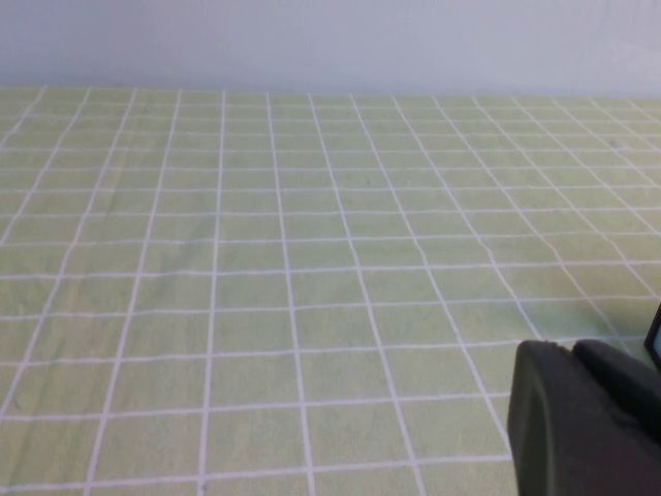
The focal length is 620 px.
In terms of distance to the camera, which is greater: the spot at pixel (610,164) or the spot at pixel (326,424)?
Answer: spot at pixel (610,164)
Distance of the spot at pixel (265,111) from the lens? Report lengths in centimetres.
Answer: 66.4
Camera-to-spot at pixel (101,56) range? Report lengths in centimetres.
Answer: 65.1
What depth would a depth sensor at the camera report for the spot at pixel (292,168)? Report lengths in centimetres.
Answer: 55.1
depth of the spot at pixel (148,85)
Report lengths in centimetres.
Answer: 67.4
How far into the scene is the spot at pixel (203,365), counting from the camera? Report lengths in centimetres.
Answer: 34.1
